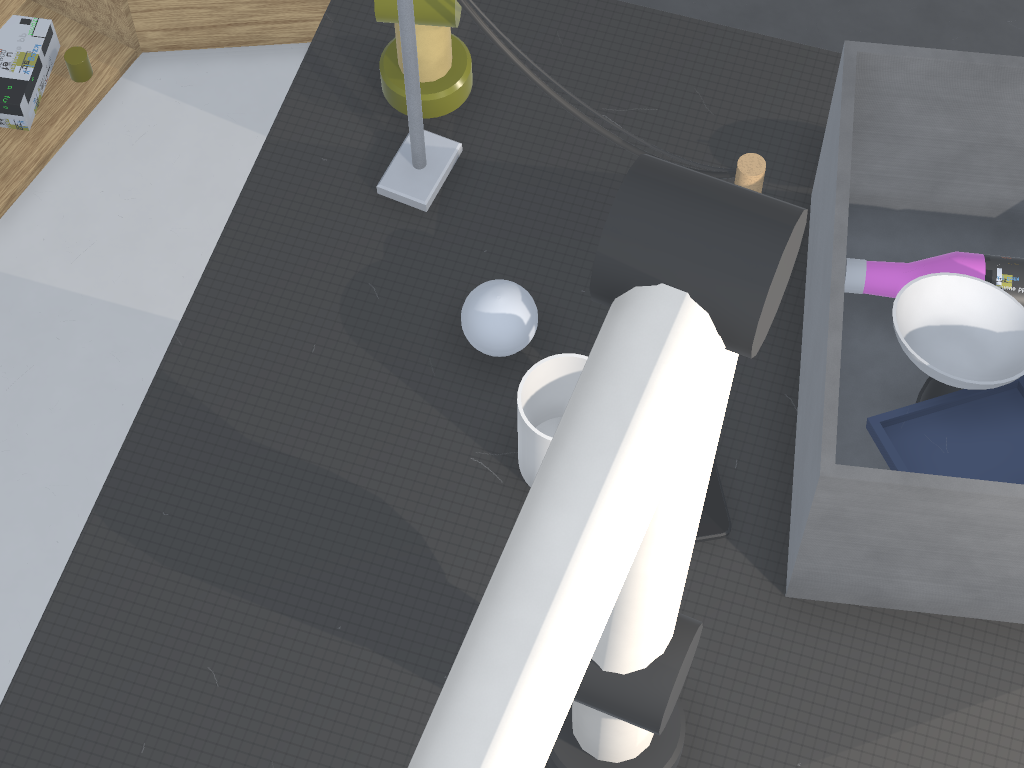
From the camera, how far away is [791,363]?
168.7cm

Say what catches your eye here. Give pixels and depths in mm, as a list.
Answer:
- tray (957,435): 1584 mm

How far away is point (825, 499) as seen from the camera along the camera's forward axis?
4.657ft

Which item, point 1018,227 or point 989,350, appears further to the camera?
point 1018,227

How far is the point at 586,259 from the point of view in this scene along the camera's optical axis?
5.715 feet

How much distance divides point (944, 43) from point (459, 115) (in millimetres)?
663

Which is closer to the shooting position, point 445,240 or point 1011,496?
point 1011,496

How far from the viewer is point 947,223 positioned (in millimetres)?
1753

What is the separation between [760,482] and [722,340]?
2.063 feet

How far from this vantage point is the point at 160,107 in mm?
2912

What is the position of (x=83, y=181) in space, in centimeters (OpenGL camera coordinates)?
(-62.9, 29.7, -284.7)

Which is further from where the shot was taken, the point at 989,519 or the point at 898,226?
the point at 898,226

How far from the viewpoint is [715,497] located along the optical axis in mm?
1615

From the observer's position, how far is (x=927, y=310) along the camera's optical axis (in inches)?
64.46

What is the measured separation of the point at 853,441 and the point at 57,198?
1556mm

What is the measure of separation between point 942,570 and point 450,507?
15.98 inches

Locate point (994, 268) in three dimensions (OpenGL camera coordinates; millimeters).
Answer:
(413, 99, -1658)

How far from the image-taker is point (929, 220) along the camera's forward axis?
5.758ft
